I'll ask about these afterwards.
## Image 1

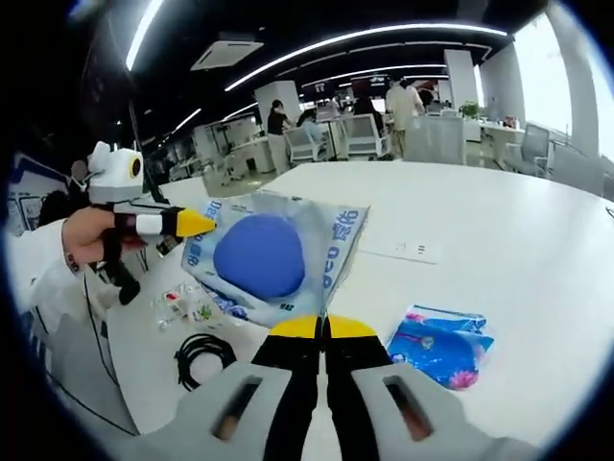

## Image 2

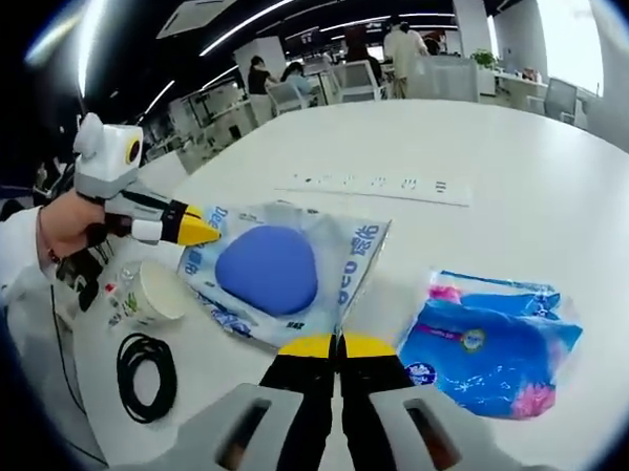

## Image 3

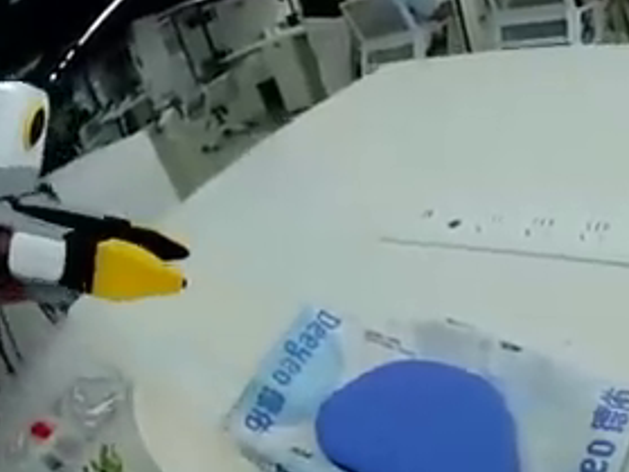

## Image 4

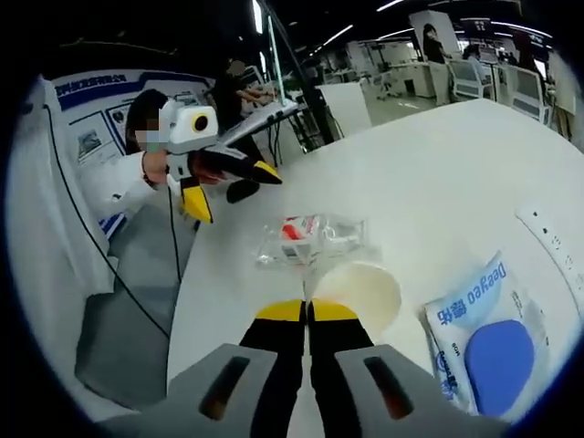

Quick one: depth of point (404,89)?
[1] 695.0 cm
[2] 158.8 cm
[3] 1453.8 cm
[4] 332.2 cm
[4]
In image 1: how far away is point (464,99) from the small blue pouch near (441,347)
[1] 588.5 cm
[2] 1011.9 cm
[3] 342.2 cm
[1]
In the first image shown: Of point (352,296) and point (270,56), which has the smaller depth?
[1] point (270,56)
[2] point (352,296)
[2]
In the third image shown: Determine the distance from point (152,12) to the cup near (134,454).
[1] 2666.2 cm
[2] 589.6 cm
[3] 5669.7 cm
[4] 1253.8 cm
[2]
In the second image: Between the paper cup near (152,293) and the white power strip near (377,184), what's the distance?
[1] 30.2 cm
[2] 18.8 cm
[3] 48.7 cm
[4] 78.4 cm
[1]
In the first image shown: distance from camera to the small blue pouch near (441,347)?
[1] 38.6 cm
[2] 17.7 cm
[2]
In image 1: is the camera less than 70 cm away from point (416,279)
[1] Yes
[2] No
[1]
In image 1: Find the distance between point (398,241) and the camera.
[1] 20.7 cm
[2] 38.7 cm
[2]
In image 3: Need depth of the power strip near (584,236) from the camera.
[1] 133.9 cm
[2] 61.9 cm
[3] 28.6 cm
[3]
